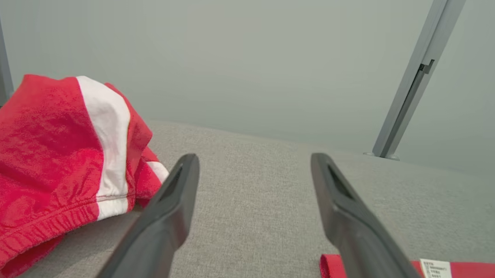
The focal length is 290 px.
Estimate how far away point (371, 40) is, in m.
0.640
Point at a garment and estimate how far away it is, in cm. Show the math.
Pixel: (60, 168)
Edges: (6, 102), (75, 228)
Span in pixels = sqrt((75 - 6)^2 + (228 - 102)^2) = 144 px
Real span ≈ 10.4 cm
Distance = focal length * real span / span in pixels = 290 * 10.4 / 144 = 20.9 cm
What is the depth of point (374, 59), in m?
0.657
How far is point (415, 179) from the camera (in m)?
0.403
